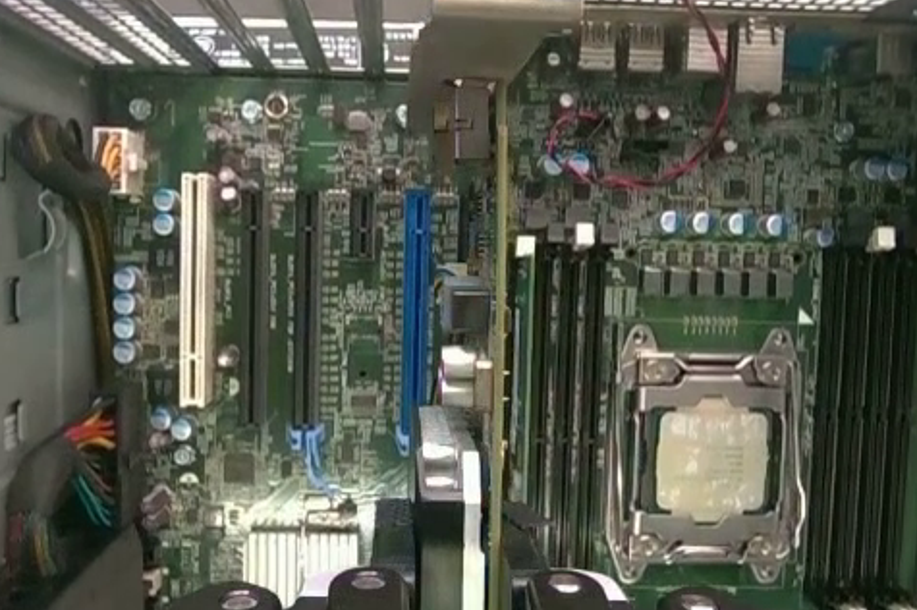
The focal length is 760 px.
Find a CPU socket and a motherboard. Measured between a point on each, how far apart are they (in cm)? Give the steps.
CPU socket: at (709, 462), depth ≈ 29.3 cm
Motherboard: at (340, 373), depth ≈ 29.3 cm
Difference across the image ≈ 14.6 cm
Depth difference = 29.3 - 29.3 = 0.0 cm
Distance = √(difference across the image² + depth difference²) = √(14.6² + 0.0²) = 14.6 cm
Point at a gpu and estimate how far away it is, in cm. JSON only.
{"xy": [454, 535], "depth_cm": 12.4}
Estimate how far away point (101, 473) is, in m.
0.266
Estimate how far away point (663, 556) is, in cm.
29.8
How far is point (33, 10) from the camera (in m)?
0.206
